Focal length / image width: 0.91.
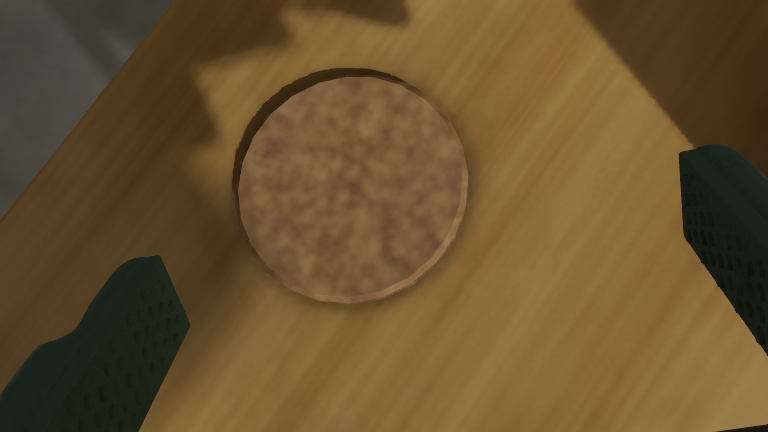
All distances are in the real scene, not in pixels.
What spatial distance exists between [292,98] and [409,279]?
0.086 metres

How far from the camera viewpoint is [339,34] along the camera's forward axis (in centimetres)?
28.8

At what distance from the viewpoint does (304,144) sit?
27.0 centimetres

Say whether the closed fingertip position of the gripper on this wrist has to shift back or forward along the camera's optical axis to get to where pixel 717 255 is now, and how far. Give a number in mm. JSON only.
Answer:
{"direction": "back", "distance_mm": 27}

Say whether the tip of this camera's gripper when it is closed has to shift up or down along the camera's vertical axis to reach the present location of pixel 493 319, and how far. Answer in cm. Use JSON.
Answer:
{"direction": "down", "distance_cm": 3.0}

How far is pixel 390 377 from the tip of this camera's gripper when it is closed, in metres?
0.111

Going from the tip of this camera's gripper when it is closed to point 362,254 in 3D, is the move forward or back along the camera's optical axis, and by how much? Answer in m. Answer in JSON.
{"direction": "forward", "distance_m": 0.103}

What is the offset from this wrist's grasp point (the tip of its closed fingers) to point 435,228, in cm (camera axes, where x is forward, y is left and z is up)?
(10.1, -1.2, 0.2)

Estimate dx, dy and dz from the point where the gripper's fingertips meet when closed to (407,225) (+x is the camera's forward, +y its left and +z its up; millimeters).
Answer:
(103, -2, 3)

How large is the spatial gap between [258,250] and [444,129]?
0.083 m

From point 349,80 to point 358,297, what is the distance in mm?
85

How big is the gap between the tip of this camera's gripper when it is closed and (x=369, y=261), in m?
0.103

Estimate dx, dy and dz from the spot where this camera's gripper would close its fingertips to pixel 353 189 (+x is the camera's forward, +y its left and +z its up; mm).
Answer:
(110, 18, 16)

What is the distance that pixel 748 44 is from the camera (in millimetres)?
257

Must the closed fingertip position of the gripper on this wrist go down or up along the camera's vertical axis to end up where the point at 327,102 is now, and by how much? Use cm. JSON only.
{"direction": "up", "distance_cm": 5.0}

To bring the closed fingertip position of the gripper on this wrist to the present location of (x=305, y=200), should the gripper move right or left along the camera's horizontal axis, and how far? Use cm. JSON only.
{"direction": "left", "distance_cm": 3.6}

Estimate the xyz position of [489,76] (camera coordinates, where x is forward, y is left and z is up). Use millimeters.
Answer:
(272, -41, 54)

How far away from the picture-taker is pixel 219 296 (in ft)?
0.885

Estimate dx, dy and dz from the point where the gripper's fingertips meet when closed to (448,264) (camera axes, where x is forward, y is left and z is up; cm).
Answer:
(10.5, -1.7, -1.1)

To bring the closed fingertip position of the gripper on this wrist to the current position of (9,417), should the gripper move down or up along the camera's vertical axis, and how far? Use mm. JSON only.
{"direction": "down", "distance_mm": 26}
